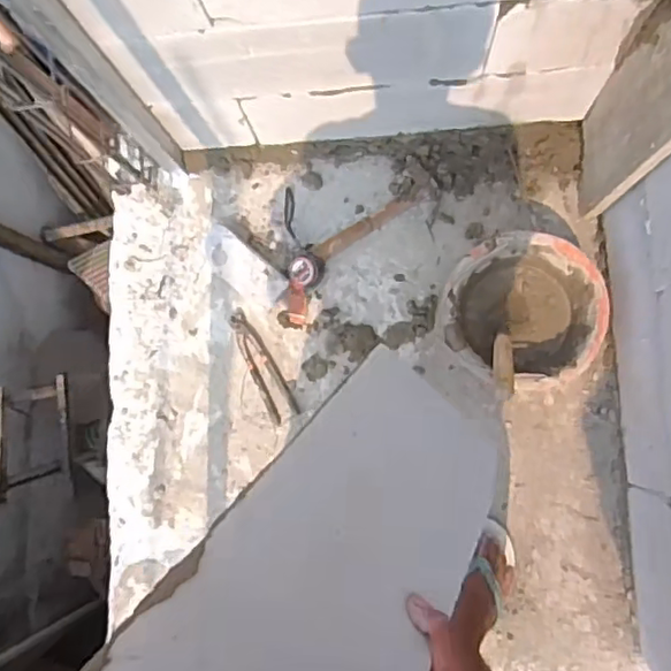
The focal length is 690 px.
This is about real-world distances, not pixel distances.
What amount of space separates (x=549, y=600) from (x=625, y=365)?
437 millimetres

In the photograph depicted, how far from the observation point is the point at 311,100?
1.127 m

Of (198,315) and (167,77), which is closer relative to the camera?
(167,77)

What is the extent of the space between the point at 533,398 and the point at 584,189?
0.400 metres

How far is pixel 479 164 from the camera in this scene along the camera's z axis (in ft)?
4.343

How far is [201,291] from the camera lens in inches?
52.85

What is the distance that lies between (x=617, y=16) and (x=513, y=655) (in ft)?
3.388

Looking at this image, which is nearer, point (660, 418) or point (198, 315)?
point (660, 418)

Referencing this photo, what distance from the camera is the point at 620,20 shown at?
942 mm

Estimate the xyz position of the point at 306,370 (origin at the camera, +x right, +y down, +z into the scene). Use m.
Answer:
(-0.054, 0.065, 1.306)

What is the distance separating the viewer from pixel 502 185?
1.309 meters

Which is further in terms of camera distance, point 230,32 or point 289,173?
point 289,173

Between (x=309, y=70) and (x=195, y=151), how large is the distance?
36.0cm

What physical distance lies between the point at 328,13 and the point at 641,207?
548mm

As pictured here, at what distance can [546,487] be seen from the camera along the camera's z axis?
1.248 metres

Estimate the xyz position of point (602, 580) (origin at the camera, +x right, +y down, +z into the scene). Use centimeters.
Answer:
(47.1, 43.2, 122.4)

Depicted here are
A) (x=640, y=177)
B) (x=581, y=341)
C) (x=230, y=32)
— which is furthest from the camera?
(x=581, y=341)

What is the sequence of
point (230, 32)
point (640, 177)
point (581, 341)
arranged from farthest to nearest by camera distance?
1. point (581, 341)
2. point (640, 177)
3. point (230, 32)

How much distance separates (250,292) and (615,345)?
656 millimetres

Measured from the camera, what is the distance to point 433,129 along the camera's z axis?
1253mm

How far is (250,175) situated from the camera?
1.360m

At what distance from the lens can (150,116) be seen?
1163 mm

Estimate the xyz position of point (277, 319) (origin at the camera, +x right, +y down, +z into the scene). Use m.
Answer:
(-0.109, -0.031, 1.311)
